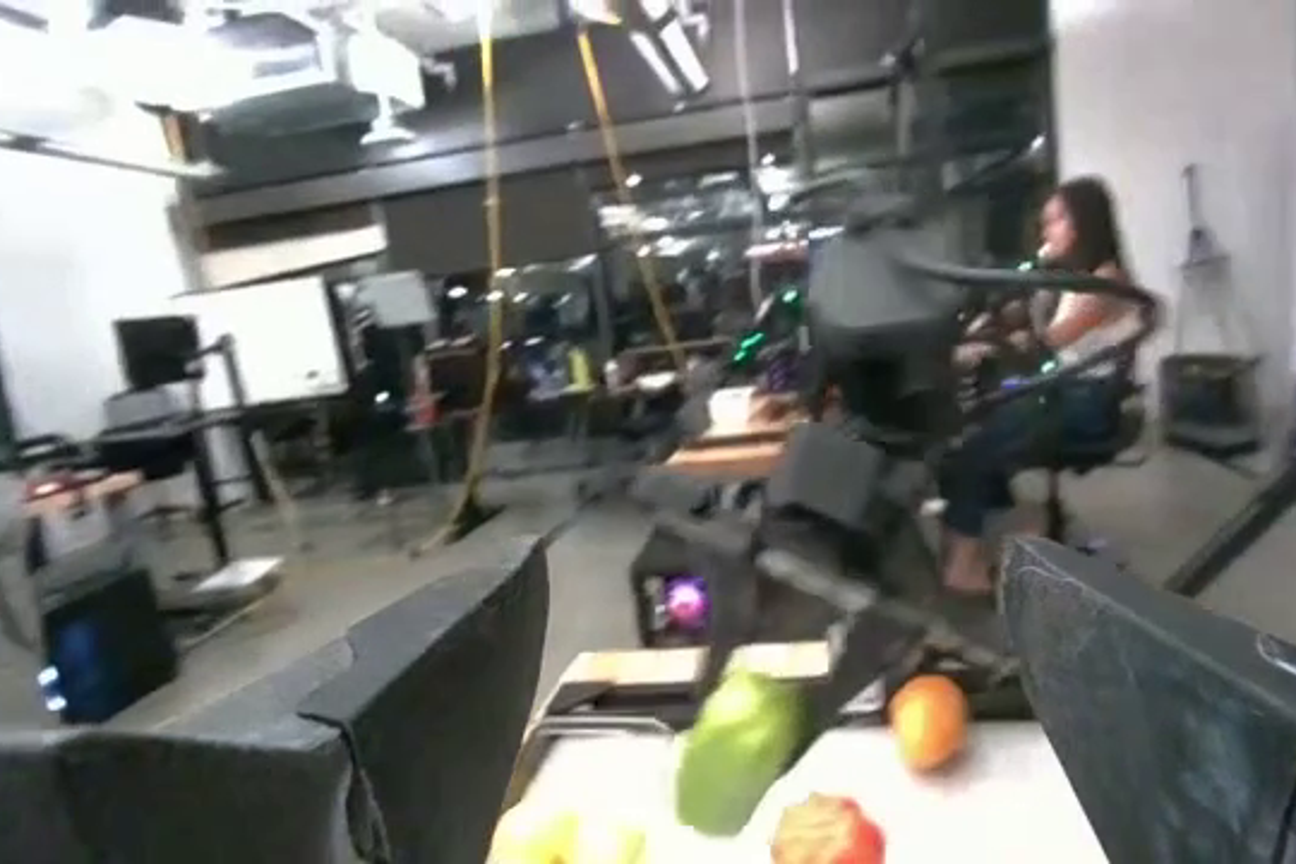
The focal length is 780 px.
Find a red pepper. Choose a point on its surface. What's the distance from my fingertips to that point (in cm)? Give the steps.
Where the fingertips would meet: at (773, 574), depth ≈ 11.0 cm
Red pepper: at (824, 814), depth ≈ 54.6 cm
Ahead = object depth - fingertip depth = 54.6 - 11.0 = 43.6 cm
Right of the fingertips ≈ 7.7 cm
Down from the fingertips ≈ 24.6 cm
Straight-line distance = sqrt(ahead^2 + right^2 + down^2) = sqrt(43.6^2 + 7.7^2 + 24.6^2) = 50.6 cm
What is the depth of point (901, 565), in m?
0.334
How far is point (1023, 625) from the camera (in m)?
0.098
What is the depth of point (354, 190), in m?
5.097
